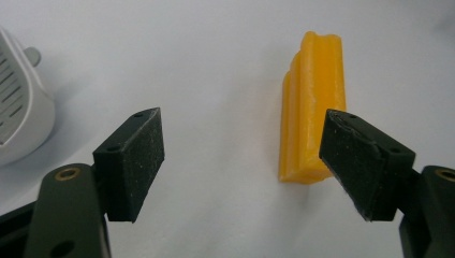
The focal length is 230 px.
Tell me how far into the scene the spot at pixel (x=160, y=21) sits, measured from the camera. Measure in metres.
0.266 metres
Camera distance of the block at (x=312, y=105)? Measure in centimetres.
15.7 centimetres
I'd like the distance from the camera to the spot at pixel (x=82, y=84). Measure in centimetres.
23.4 centimetres
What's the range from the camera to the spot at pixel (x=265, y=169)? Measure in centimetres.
20.8 centimetres
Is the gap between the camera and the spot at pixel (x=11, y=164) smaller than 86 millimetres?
no
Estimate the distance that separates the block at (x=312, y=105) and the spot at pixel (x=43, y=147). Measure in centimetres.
23.4 centimetres
